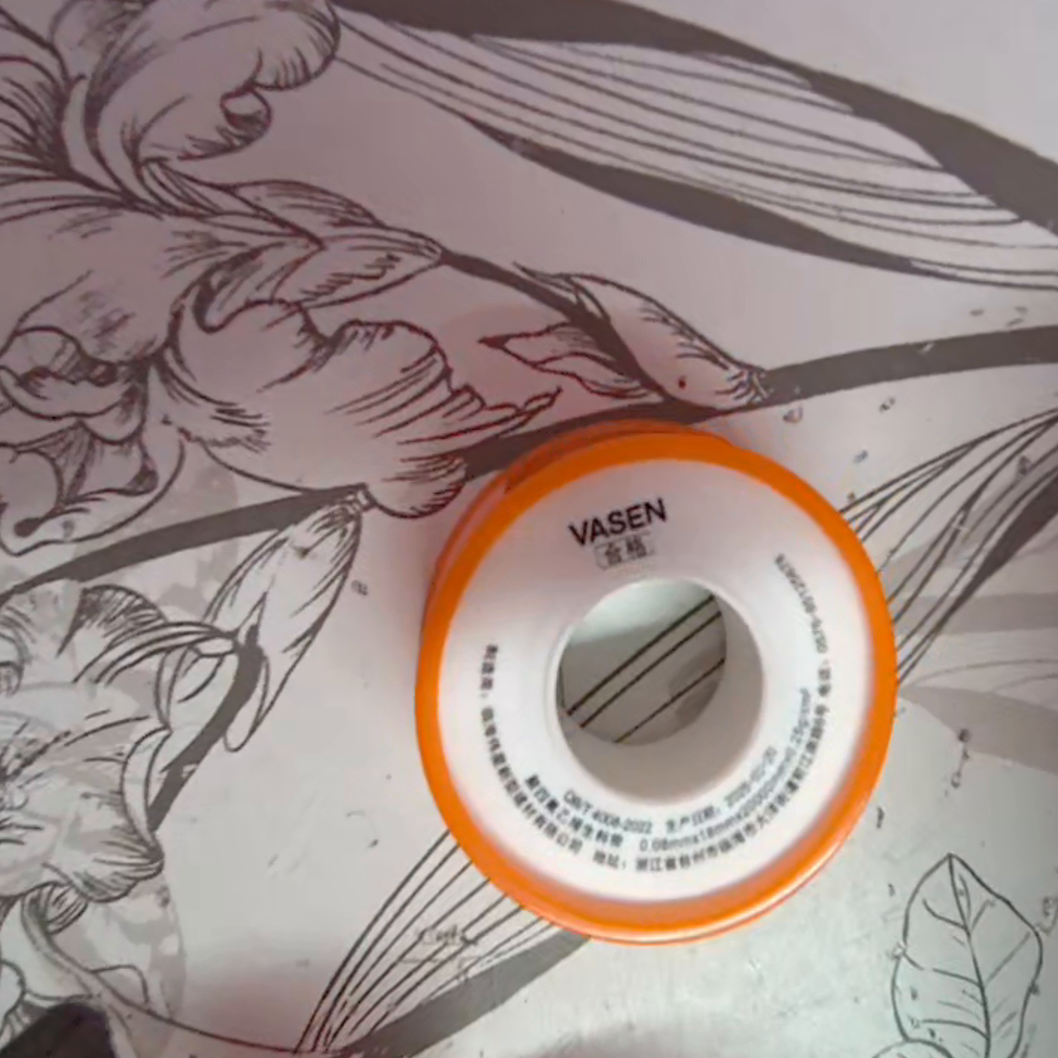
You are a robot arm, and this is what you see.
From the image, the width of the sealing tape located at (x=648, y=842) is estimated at 0.069 meters.
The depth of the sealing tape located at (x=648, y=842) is 0.147 meters.
